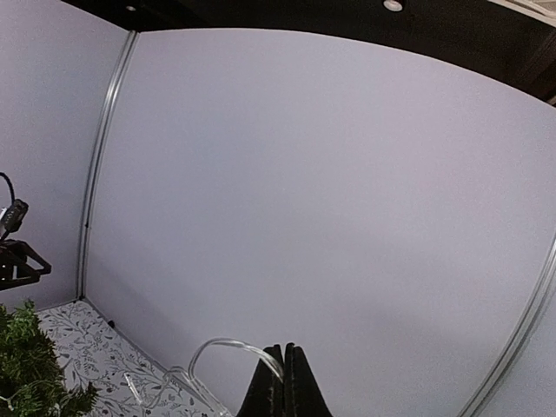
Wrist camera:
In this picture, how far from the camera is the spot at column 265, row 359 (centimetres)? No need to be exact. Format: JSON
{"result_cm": 8}
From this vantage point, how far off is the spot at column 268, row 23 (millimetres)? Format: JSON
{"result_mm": 3086}
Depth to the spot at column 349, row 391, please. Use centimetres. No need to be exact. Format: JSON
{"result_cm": 54}
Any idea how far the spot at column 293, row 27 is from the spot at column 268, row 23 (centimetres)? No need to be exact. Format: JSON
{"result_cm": 33}
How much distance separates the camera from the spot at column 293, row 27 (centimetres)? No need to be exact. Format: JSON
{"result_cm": 298}
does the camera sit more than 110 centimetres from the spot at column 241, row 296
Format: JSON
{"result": false}
